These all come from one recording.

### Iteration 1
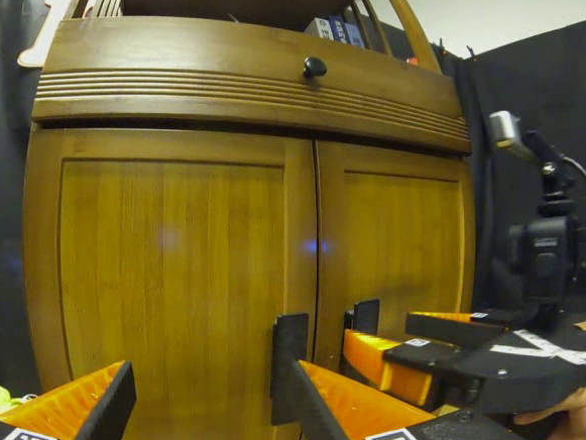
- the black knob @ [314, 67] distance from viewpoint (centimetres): 31
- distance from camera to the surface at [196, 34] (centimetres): 28
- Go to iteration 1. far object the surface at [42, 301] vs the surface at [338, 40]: surface at [338, 40]

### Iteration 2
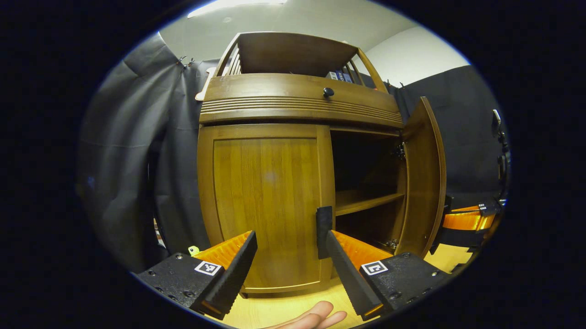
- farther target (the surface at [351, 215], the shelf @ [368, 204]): surface at [351, 215]

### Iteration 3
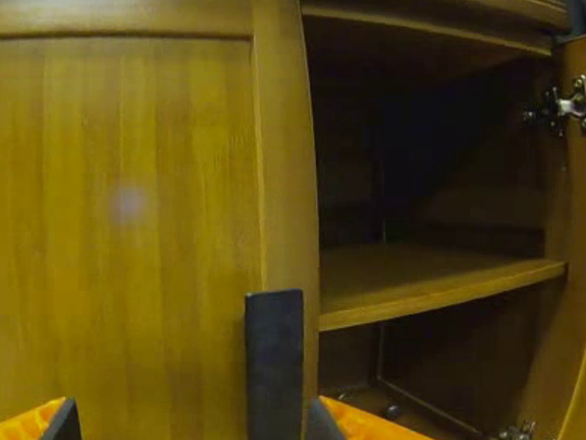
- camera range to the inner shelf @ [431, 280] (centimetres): 37
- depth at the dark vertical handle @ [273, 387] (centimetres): 22
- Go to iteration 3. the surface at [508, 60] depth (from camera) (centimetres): 40
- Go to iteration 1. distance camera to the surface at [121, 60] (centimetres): 24
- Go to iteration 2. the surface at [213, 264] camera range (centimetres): 6
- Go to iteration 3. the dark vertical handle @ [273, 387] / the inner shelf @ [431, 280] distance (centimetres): 19
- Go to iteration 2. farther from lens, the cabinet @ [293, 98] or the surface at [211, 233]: cabinet @ [293, 98]
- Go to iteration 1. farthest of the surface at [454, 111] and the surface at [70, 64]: surface at [454, 111]
